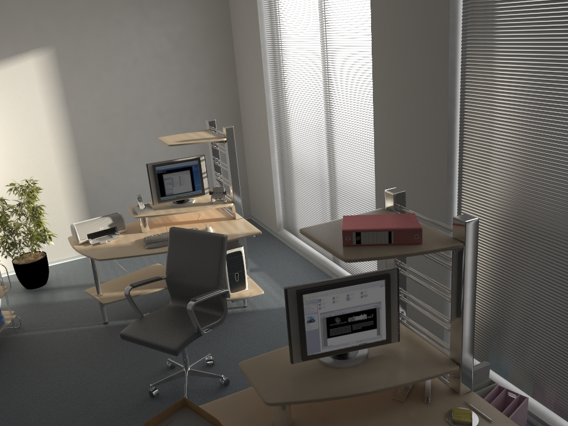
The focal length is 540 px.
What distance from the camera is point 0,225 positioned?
575 cm

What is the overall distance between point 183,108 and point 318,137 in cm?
195

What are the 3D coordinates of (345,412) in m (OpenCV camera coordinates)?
(0.27, 0.88, 2.41)

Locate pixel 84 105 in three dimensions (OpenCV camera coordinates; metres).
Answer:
(-2.14, -1.15, 5.79)

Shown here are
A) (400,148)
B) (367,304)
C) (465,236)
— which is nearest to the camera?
(465,236)

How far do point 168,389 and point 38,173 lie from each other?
3.14 m

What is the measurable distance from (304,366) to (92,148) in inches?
171

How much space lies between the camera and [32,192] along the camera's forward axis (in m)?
5.37

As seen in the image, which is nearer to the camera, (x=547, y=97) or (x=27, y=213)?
(x=547, y=97)

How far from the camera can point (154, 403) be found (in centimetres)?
369

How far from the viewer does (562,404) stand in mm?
3150

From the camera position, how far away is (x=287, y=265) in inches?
220

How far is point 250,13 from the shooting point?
5.70 meters

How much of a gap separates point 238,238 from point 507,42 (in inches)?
96.6

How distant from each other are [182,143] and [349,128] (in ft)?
4.60

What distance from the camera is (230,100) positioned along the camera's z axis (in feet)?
21.3

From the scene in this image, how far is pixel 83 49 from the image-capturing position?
5.64 m

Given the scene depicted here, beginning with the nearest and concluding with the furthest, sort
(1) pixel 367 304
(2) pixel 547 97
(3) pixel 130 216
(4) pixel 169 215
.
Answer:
(1) pixel 367 304 → (2) pixel 547 97 → (4) pixel 169 215 → (3) pixel 130 216

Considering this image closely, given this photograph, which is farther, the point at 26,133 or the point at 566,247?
the point at 26,133

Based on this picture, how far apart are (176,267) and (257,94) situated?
2.79 metres

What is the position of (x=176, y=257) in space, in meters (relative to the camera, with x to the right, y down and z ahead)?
(-0.76, 0.31, 3.84)

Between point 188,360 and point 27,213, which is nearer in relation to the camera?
point 188,360

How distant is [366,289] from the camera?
7.84ft
